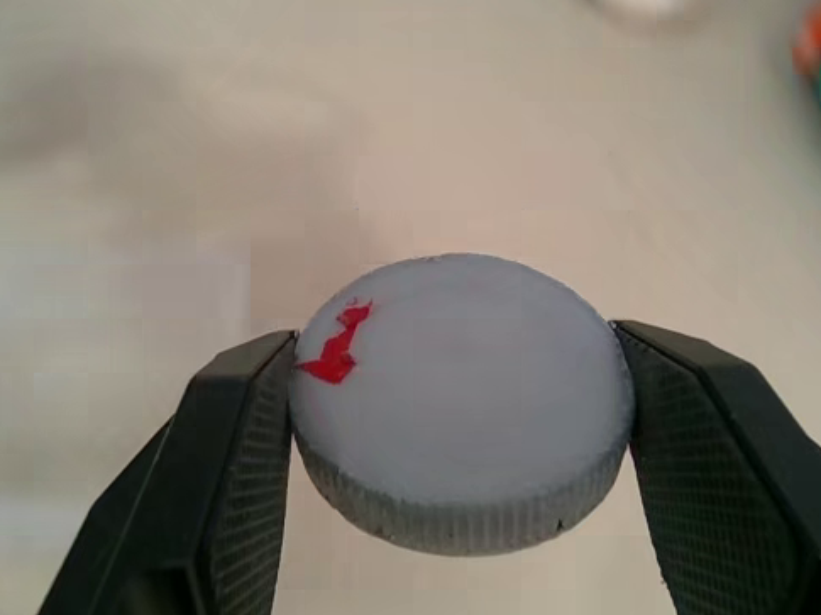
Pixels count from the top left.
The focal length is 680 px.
Input: Tell me if the lid near [457, 404] would slide into a 10 cm opening without touching the sides.
Output: Yes
Input: Estimate the distance from the camera to the lid near [457, 404]. No need to be exact.
Output: 9 cm
